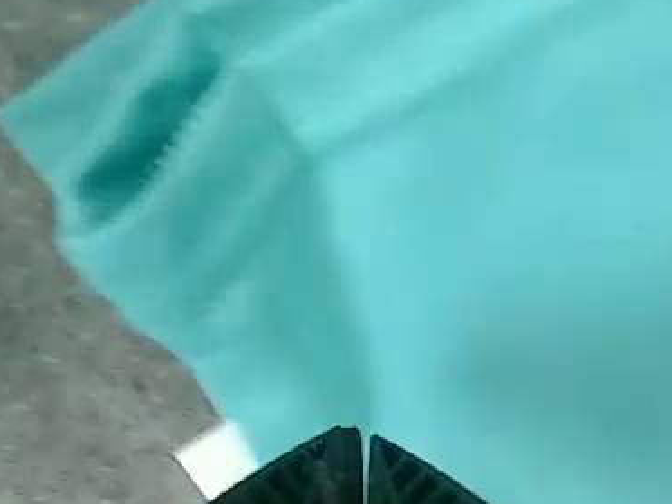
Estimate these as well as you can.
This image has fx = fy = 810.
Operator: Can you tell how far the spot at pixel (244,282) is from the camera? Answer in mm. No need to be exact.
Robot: 167 mm
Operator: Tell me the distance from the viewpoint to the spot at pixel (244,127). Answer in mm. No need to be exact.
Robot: 154 mm
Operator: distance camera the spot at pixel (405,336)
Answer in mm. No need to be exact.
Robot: 168 mm
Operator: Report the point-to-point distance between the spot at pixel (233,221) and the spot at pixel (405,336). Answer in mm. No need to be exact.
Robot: 42 mm
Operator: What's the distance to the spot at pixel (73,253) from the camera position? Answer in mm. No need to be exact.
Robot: 170 mm
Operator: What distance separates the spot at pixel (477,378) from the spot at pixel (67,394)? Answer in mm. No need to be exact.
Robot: 90 mm
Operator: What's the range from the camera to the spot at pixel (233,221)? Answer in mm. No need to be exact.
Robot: 162 mm
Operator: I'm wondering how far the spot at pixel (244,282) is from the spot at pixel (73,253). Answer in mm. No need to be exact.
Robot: 34 mm
